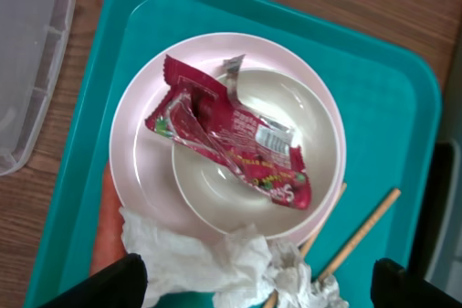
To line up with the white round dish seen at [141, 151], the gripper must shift left.
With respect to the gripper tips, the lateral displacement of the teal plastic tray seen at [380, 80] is 0.114 m right.
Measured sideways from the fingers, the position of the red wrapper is 0.035 m left.
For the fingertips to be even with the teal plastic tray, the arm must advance 0.218 m.
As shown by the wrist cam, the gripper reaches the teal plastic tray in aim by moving up.
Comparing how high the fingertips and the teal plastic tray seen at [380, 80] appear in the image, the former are lower.
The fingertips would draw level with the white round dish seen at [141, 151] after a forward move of 0.141 m.
